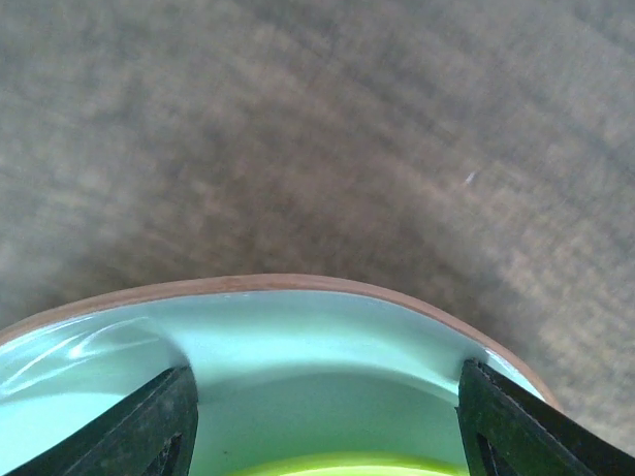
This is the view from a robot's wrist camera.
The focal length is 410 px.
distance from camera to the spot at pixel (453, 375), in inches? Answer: I'd say 4 in.
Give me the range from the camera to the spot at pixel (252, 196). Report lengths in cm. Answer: The spot at pixel (252, 196) sits about 10 cm away.
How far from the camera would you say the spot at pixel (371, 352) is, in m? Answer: I'd say 0.09 m.
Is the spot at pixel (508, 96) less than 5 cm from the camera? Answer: No.
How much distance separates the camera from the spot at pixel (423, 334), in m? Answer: 0.09 m or so.
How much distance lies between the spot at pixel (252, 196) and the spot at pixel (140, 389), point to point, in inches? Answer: My estimate is 2 in.
